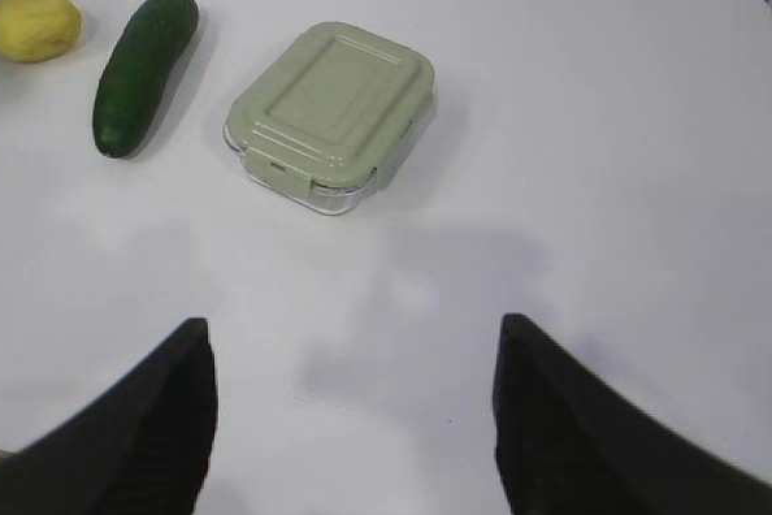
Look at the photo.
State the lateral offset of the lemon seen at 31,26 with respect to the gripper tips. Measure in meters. left 0.217 m
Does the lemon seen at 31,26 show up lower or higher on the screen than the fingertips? higher
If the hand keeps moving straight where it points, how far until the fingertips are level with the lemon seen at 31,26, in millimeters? 373 mm
